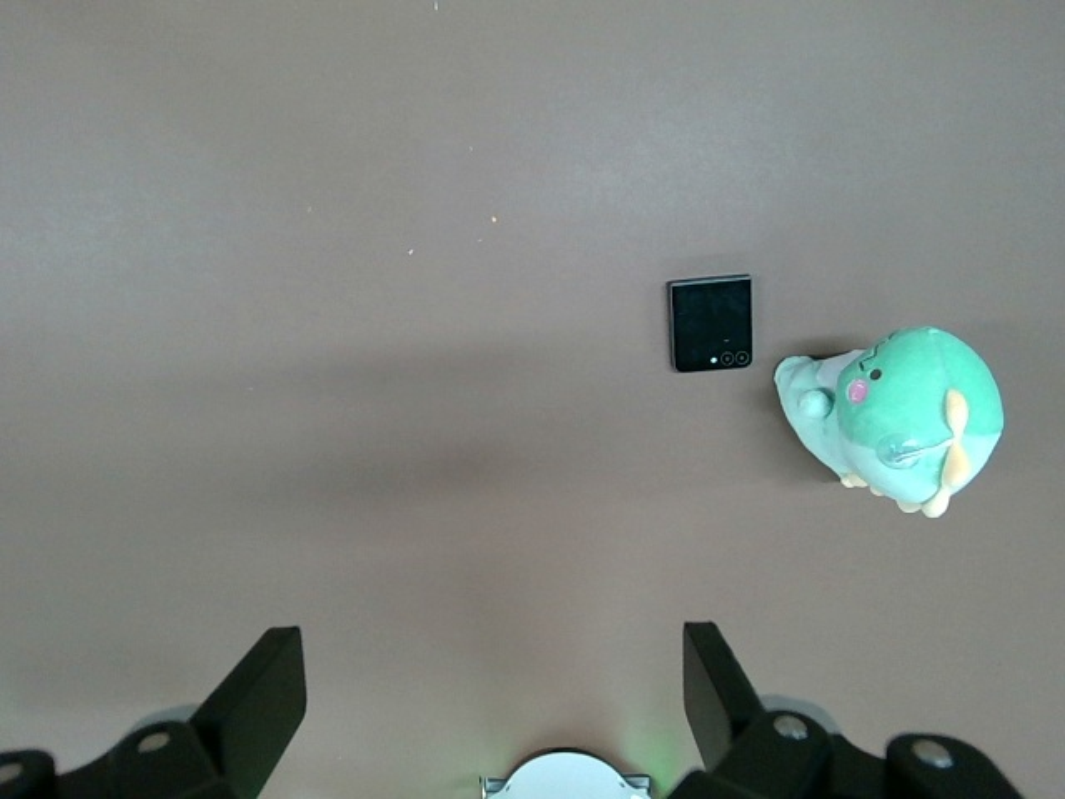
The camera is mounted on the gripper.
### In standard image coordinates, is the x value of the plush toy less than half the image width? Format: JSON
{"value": "no"}

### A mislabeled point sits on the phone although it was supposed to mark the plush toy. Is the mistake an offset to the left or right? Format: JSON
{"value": "left"}

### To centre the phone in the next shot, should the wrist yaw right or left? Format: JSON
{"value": "right"}

